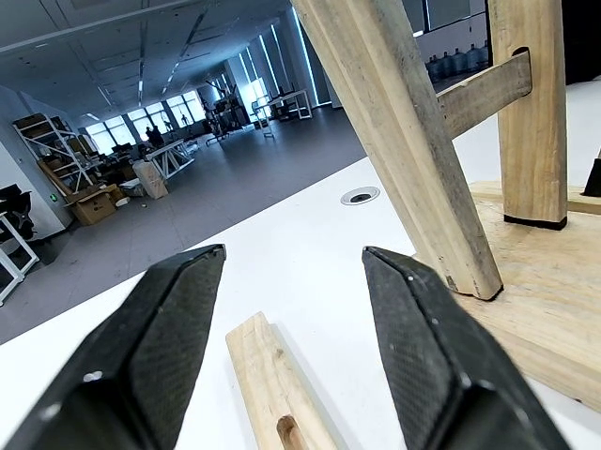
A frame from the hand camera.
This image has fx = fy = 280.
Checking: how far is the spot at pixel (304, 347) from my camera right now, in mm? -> The depth is 215 millimetres.
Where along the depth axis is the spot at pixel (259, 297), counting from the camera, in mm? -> Looks like 284 millimetres.
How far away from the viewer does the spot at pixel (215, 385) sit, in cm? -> Looks like 21 centimetres.
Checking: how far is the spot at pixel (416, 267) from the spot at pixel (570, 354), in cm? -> The distance is about 12 centimetres.
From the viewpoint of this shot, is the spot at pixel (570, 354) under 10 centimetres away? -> No
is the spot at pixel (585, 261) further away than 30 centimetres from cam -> No
